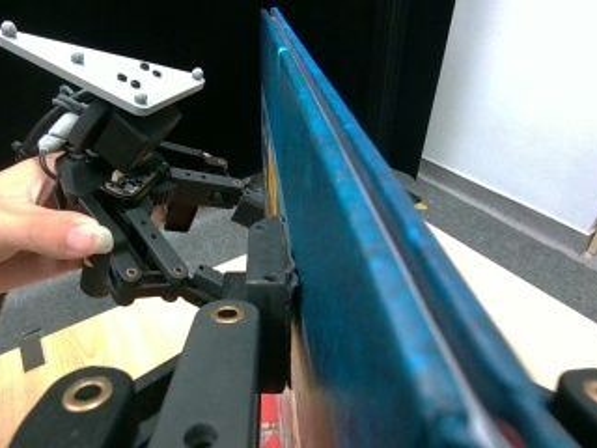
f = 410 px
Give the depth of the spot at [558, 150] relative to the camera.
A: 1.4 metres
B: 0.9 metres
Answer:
A: 1.4 metres
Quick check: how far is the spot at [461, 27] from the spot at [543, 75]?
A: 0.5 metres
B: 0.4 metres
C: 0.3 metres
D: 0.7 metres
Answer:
B: 0.4 metres
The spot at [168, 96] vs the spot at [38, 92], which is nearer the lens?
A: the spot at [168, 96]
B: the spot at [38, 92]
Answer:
A: the spot at [168, 96]
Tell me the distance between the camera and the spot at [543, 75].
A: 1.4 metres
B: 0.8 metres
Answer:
A: 1.4 metres
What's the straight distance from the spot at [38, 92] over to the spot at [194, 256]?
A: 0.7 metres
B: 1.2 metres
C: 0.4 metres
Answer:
A: 0.7 metres
